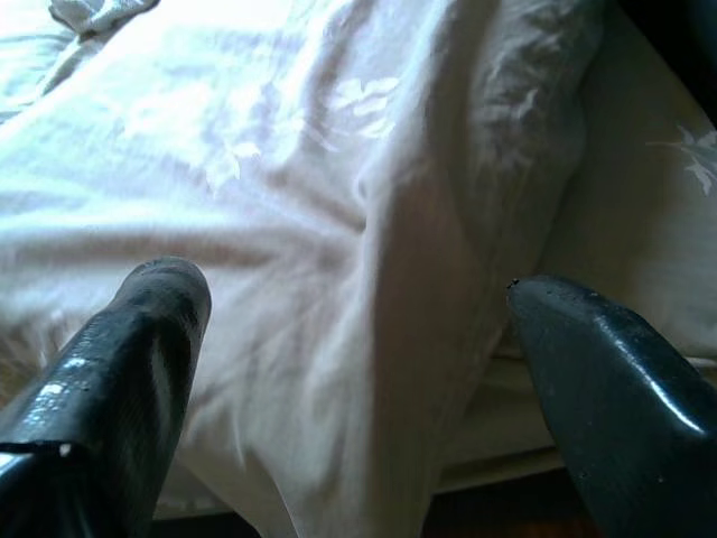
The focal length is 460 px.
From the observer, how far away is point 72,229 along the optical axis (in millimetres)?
207

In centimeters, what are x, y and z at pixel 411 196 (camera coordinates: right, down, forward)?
(1.8, -2.3, 15.6)

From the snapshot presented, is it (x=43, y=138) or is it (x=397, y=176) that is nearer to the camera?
(x=397, y=176)

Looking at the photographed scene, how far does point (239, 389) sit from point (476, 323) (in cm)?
8.7

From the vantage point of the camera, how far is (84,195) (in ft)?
0.71

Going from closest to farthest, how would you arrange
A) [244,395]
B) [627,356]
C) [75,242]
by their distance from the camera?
[627,356], [244,395], [75,242]

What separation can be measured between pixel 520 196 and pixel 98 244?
7.20 inches

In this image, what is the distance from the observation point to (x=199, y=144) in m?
0.22

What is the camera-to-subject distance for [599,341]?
0.229ft

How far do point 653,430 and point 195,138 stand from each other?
0.22 meters

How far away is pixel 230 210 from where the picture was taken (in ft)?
0.62

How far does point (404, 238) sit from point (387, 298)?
0.071 feet

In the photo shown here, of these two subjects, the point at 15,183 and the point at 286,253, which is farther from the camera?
the point at 15,183

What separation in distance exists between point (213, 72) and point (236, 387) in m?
0.18

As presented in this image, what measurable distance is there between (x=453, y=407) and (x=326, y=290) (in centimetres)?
6.0

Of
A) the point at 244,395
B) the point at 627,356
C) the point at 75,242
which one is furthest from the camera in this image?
the point at 75,242

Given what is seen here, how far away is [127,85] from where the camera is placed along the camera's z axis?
0.26m

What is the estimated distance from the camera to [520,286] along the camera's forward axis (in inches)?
3.87

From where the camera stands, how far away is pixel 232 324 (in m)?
0.17

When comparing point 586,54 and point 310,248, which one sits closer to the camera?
point 310,248

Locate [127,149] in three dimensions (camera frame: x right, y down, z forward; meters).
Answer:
(-0.117, -0.057, 0.227)

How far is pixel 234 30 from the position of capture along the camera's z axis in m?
0.26

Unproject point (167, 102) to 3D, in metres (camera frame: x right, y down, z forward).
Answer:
(-0.104, -0.087, 0.244)
